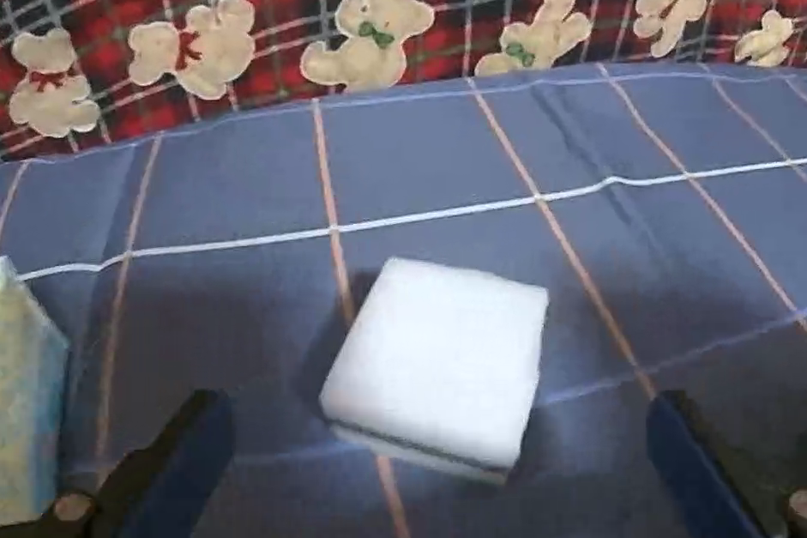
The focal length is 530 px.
* **the sponge aperture needed:** 55 mm
* **depth to the sponge:** 140 mm
